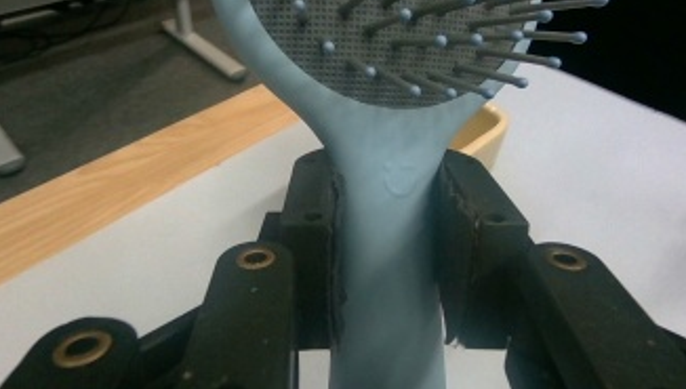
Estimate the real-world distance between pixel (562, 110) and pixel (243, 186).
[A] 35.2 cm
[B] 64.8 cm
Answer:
[A]
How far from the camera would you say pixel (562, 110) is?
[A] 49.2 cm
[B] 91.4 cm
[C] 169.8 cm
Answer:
[A]
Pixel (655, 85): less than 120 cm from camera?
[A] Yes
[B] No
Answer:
[A]
